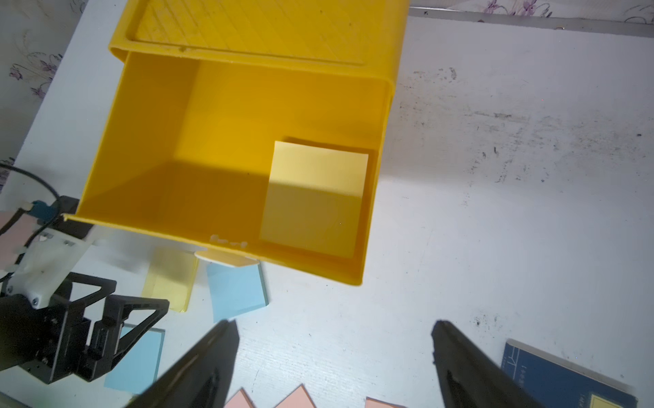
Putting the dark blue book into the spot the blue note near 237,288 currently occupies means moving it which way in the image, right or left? left
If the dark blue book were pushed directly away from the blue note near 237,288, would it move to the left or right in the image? right
